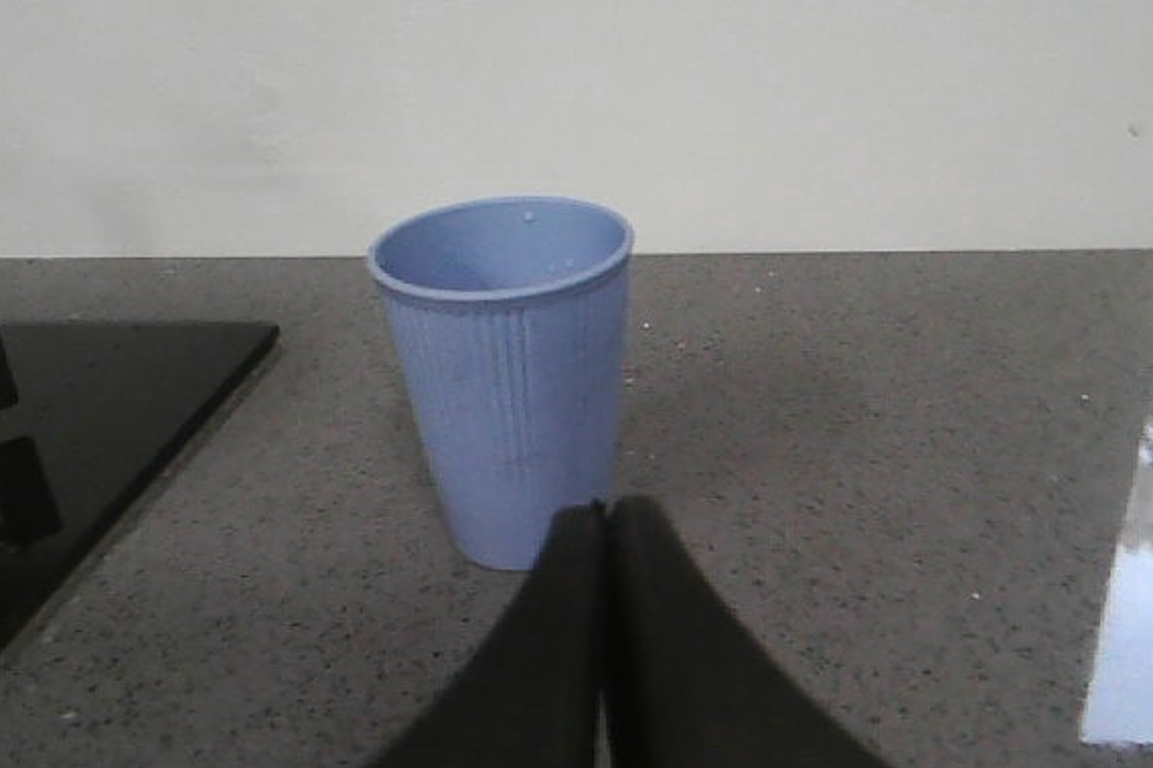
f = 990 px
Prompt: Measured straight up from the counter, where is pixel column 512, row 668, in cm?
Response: Its height is 16.5 centimeters.

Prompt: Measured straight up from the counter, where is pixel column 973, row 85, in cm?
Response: It's 9.1 centimeters up.

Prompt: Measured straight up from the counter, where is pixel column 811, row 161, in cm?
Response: It's 5.2 centimeters up.

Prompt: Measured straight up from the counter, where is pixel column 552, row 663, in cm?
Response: Its height is 16.5 centimeters.

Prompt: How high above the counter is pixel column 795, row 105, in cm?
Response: Its height is 8.3 centimeters.

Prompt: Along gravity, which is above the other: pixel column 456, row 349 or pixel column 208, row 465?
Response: Pixel column 456, row 349 is higher.

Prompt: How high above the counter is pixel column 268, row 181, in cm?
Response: Its height is 4.6 centimeters.

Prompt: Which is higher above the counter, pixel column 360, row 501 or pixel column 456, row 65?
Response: It's pixel column 456, row 65.

